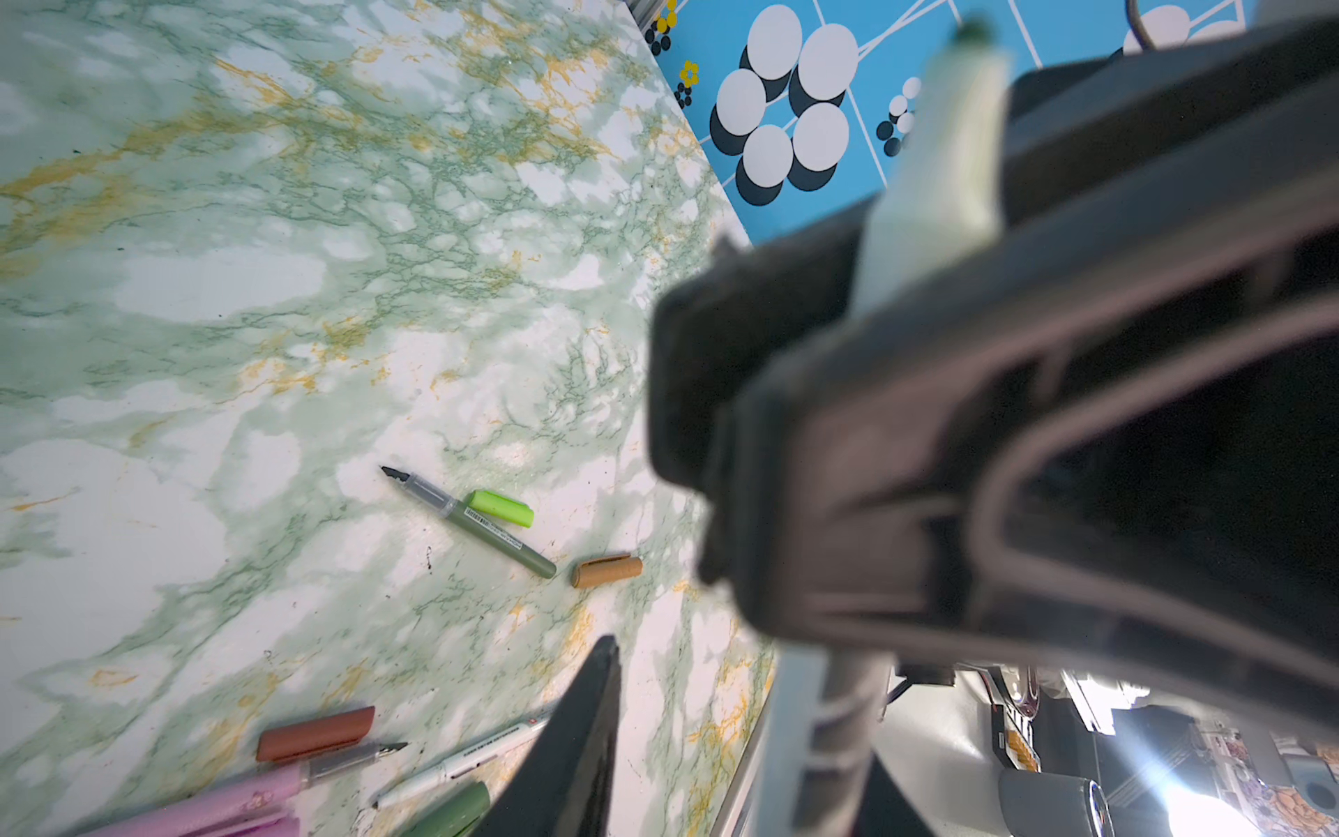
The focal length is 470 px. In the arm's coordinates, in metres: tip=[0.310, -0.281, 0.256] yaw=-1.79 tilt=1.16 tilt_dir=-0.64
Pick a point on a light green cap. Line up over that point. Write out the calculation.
Light green cap: at (509, 510)
Going straight down, the gripper lands at: (375, 672)
Gap right in the image ≈ 0.049 m
Gap up in the image ≈ 0.087 m
Image right, in the arm's axes = (cos(yaw), sin(yaw)) = (cos(-1.79), sin(-1.79)) = (-0.217, -0.976)
Image up, in the arm's axes = (-sin(yaw), cos(yaw)) = (0.976, -0.217)
Move = gap right * image right + gap up * image up = 0.049 * (-0.217, -0.976) + 0.087 * (0.976, -0.217) = (0.074, -0.067) m
Goal = tip + move = (0.310, -0.281) + (0.074, -0.067) = (0.384, -0.348) m
Distance to move = sqrt(0.074^2 + (-0.067)^2) = 0.100 m
Lined up before moving (within 0.02 m)? 0.100 >= 0.02, so no
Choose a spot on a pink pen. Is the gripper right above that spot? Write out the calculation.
Pink pen: at (239, 800)
Going straight down, the gripper lands at: (375, 672)
Gap right in the image ≈ -0.038 m
Gap up in the image ≈ -0.042 m
Image right, in the arm's axes = (cos(yaw), sin(yaw)) = (cos(-1.79), sin(-1.79)) = (-0.217, -0.976)
Image up, in the arm's axes = (-sin(yaw), cos(yaw)) = (0.976, -0.217)
Move = gap right * image right + gap up * image up = -0.038 * (-0.217, -0.976) + (-0.042) * (0.976, -0.217) = (-0.033, 0.046) m
Goal = tip + move = (0.310, -0.281) + (-0.033, 0.046) = (0.277, -0.235) m
Distance to move = sqrt((-0.033)^2 + 0.046^2) = 0.057 m
Lined up (within 0.02 m)? 0.057 >= 0.02, so no
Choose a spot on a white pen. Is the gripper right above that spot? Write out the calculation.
White pen: at (518, 734)
Going straight down, the gripper lands at: (375, 672)
Gap right in the image ≈ 0.080 m
Gap up in the image ≈ -0.029 m
Image right, in the arm's axes = (cos(yaw), sin(yaw)) = (cos(-1.79), sin(-1.79)) = (-0.217, -0.976)
Image up, in the arm's axes = (-sin(yaw), cos(yaw)) = (0.976, -0.217)
Move = gap right * image right + gap up * image up = 0.080 * (-0.217, -0.976) + (-0.029) * (0.976, -0.217) = (-0.046, -0.072) m
Goal = tip + move = (0.310, -0.281) + (-0.046, -0.072) = (0.264, -0.353) m
Distance to move = sqrt((-0.046)^2 + (-0.072)^2) = 0.085 m
Lined up (within 0.02 m)? 0.085 >= 0.02, so no
